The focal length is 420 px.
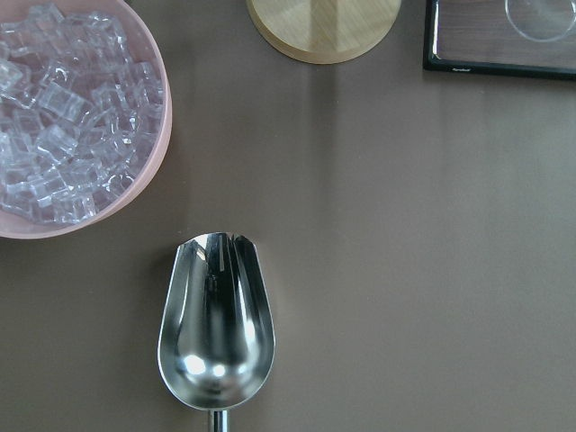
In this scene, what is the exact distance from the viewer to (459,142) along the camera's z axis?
1.286ft

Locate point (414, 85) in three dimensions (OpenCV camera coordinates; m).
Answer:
(0.119, -0.123, 0.397)

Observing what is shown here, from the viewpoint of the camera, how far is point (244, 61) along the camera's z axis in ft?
1.313

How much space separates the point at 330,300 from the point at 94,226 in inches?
9.14

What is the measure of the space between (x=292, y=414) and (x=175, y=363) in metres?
0.117

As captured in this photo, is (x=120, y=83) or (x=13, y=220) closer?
(x=13, y=220)

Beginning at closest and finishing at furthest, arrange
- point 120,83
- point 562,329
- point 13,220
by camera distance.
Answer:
1. point 13,220
2. point 120,83
3. point 562,329

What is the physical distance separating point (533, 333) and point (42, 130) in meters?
0.464

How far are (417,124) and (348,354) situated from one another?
0.732 feet

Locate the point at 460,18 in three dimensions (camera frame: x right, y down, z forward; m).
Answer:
(0.162, -0.186, 0.393)

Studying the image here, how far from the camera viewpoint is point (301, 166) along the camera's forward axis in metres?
0.392

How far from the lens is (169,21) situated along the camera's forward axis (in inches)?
15.91

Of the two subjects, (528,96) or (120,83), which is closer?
(120,83)

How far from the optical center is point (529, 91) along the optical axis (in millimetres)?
395

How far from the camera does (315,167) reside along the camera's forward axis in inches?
15.44

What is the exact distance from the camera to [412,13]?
0.402m

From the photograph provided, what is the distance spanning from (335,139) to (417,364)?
220mm

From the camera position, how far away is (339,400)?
377mm

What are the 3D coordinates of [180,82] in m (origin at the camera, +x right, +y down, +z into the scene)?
(-0.104, -0.127, 0.400)

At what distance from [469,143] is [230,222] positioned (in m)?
0.236

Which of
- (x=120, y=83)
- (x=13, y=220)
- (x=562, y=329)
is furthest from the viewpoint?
(x=562, y=329)

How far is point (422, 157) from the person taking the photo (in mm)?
391
